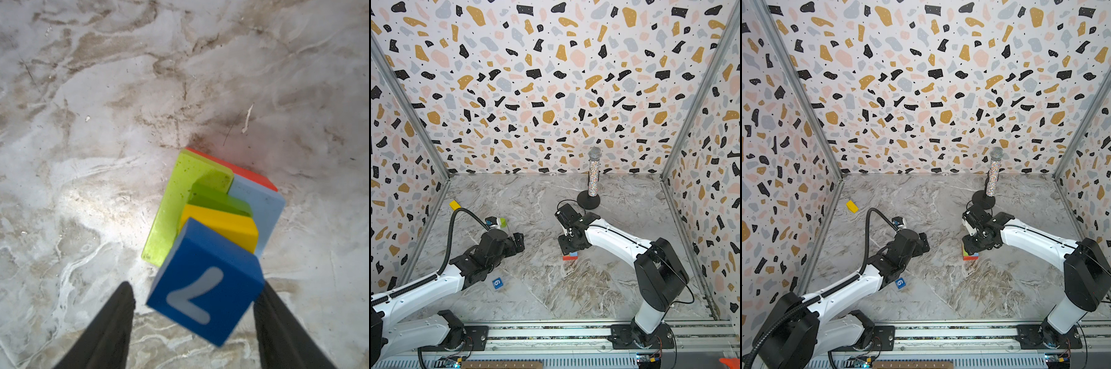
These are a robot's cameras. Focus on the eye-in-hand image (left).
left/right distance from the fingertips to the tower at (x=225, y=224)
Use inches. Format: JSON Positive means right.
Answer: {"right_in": 0.5}
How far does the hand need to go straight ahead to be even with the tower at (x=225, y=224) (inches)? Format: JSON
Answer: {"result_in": 0.3}
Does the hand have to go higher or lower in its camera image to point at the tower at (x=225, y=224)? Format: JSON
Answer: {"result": "up"}
